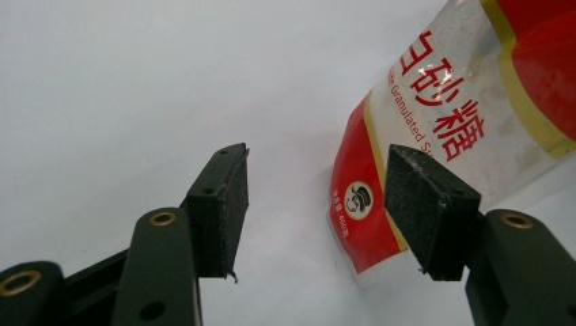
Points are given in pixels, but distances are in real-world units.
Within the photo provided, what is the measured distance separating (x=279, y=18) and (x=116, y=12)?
15.8 cm

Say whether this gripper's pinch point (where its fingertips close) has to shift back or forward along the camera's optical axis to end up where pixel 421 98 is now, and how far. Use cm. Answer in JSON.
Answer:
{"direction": "forward", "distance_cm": 3.4}

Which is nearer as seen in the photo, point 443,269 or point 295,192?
point 443,269

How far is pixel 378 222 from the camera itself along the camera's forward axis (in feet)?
0.52

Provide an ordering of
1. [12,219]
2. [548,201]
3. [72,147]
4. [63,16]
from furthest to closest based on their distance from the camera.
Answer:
1. [548,201]
2. [63,16]
3. [72,147]
4. [12,219]

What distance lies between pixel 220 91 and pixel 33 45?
142 millimetres

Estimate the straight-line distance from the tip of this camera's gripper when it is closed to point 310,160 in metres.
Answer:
0.12

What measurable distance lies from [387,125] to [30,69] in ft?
0.81

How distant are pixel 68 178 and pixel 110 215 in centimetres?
3.6

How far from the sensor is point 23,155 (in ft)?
0.58

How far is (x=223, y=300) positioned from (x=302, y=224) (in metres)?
0.07

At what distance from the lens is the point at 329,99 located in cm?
27.3

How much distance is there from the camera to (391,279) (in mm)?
196

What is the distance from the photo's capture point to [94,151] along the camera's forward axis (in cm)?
18.9

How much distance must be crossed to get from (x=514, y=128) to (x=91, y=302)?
131 mm

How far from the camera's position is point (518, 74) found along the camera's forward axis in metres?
0.10

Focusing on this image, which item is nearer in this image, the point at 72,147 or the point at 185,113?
the point at 72,147

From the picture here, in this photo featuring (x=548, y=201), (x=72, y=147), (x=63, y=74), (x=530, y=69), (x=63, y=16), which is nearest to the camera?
(x=530, y=69)

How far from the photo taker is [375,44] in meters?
0.34

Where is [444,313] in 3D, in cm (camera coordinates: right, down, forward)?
(10.3, 9.9, 19.3)

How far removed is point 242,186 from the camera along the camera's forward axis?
0.10 m

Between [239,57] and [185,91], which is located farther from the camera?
[239,57]

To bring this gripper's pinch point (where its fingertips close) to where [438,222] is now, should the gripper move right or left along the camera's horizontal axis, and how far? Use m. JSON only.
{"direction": "right", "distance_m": 0.028}

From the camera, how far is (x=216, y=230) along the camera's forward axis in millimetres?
77

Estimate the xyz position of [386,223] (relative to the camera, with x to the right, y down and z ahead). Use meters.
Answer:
(0.051, 0.031, 0.152)

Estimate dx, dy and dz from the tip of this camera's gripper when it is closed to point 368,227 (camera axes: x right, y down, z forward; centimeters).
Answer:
(3.5, 3.4, 5.1)

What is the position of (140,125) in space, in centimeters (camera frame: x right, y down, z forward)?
(-10.4, -2.7, 20.8)
